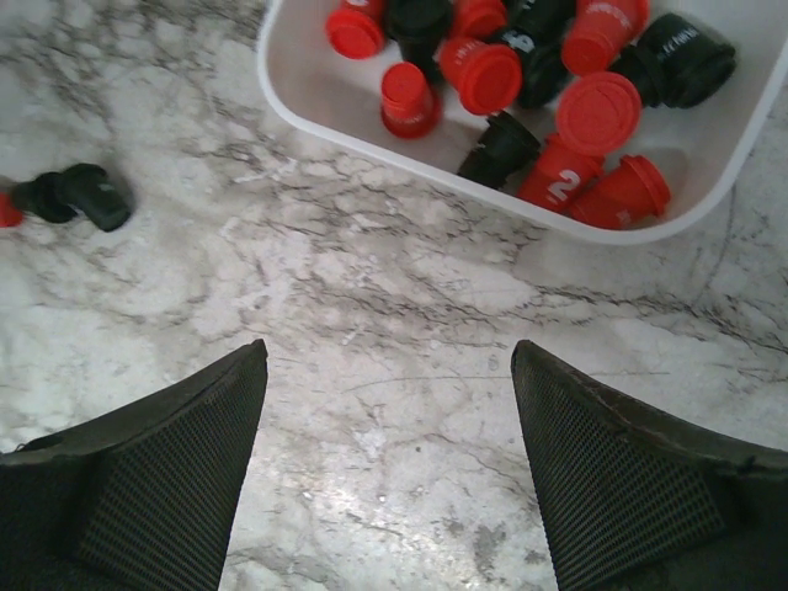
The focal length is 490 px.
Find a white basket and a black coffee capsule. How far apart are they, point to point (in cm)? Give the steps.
White basket: pixel (324, 92), depth ~ 31.1 cm
Black coffee capsule: pixel (698, 62), depth ~ 23.7 cm
Difference across the image ~ 19.7 cm
Depth difference = 31.1 - 23.7 = 7.4 cm
Total distance = sqrt(difference across the image**2 + depth difference**2) = sqrt(19.7**2 + 7.4**2) = 21.0 cm
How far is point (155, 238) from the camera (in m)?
0.342
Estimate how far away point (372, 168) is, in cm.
30.9
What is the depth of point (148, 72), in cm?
35.3
